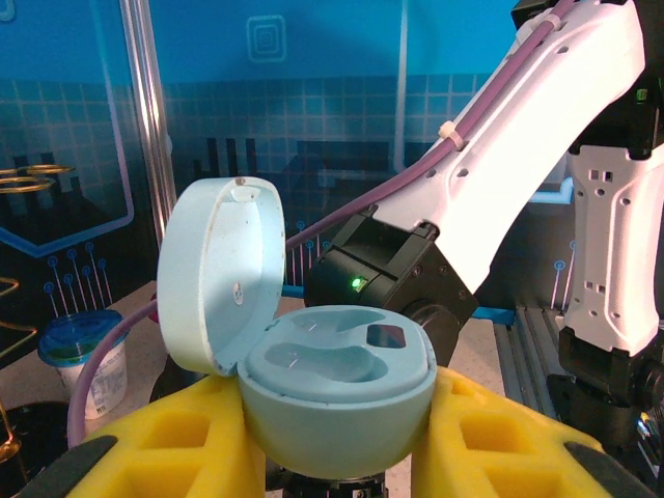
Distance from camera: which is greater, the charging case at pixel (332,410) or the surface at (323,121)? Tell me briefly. The surface at (323,121) is deeper.
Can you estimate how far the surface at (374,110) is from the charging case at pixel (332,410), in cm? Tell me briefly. About 70.0 cm apart.
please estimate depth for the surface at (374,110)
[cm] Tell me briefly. Estimated at 70.5 cm.
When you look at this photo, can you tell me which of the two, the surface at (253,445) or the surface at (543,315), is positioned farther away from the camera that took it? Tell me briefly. The surface at (543,315) sits farther back.
